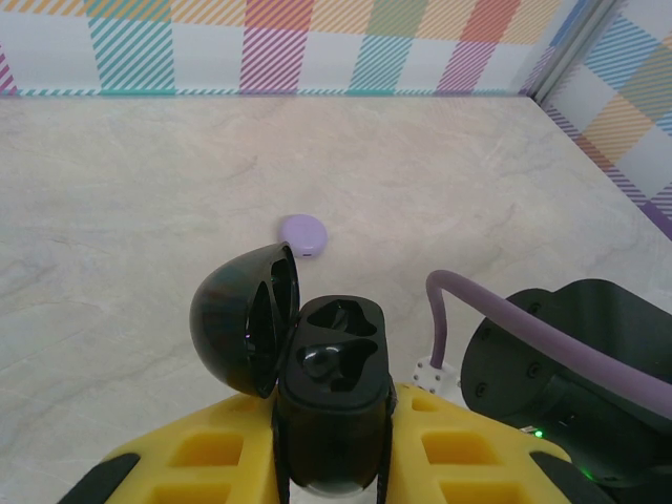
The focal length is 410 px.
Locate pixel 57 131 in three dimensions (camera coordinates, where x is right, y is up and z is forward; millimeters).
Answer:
(-296, 132, 443)

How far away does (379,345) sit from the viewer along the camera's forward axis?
3.21 inches

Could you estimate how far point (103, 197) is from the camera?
0.406 meters

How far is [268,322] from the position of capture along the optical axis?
0.078 meters

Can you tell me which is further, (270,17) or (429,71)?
(429,71)

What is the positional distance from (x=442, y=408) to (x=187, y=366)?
29.4 cm

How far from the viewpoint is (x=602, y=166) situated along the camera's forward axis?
755 mm

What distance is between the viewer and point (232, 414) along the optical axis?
0.235 ft

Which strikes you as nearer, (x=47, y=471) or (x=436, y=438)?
(x=436, y=438)

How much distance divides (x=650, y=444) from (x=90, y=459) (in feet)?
1.023

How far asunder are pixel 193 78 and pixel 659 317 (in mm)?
561

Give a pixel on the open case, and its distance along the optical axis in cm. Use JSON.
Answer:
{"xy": [334, 366], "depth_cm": 8.0}

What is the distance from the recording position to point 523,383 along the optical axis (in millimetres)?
147

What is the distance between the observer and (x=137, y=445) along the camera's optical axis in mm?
63

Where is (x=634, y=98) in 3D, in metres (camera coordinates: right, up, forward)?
(0.516, 0.263, 0.691)

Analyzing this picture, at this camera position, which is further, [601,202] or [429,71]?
[429,71]

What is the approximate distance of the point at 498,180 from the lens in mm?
590

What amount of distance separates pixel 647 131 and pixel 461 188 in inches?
15.46
